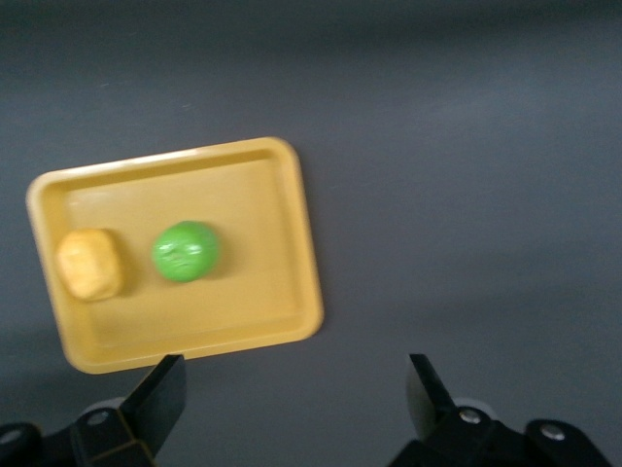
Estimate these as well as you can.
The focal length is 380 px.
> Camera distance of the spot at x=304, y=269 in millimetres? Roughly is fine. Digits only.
485
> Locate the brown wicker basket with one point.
Not in this picture.
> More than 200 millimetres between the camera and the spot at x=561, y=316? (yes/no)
Yes.
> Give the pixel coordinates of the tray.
x=273, y=195
